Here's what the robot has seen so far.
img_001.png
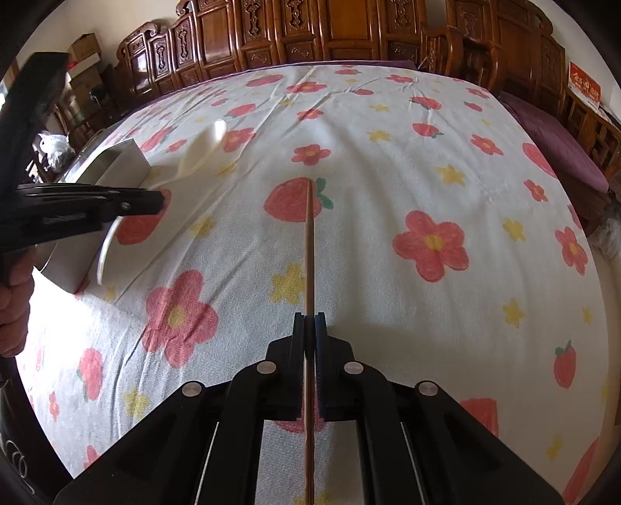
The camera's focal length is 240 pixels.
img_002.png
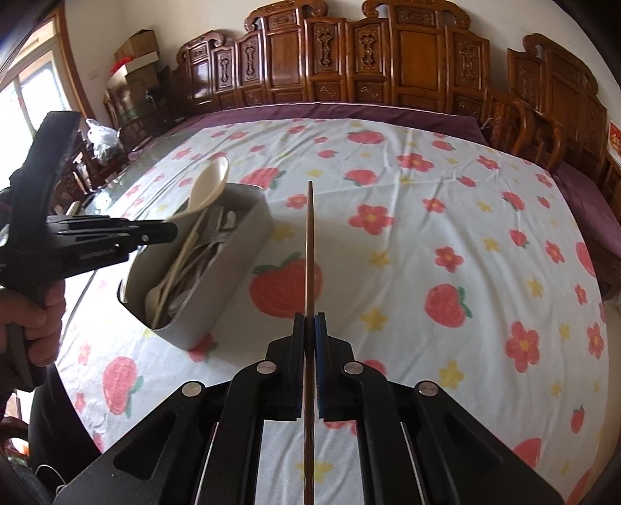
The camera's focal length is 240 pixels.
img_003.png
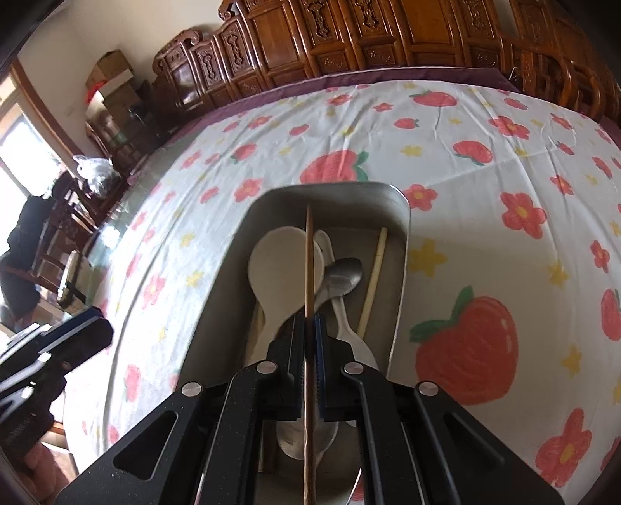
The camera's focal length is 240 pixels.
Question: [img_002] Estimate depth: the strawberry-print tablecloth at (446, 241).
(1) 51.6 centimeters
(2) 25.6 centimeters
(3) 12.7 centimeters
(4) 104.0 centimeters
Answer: 2

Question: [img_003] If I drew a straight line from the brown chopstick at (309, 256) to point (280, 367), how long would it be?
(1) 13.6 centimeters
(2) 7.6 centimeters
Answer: 2

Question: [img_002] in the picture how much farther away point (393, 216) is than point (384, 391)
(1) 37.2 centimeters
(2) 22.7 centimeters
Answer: 2

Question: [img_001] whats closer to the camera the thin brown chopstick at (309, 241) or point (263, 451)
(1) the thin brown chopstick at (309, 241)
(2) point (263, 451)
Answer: 2

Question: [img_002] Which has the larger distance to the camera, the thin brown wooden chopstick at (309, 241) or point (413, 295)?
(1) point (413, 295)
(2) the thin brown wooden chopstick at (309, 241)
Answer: 1

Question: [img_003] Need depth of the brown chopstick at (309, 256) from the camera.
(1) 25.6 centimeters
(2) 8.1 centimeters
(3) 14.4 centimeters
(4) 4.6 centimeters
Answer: 3

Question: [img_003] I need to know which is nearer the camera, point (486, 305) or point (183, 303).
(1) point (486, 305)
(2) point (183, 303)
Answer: 1

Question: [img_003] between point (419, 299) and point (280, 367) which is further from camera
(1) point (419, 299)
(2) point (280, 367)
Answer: 1

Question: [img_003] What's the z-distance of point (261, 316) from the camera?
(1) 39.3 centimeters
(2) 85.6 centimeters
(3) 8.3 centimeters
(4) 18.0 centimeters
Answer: 4

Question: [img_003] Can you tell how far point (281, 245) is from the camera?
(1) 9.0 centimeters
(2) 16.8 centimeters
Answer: 2

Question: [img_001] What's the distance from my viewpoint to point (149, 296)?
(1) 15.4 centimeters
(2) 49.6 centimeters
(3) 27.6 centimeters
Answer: 1

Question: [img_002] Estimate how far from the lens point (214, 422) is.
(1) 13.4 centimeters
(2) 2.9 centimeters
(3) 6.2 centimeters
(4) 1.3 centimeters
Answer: 3

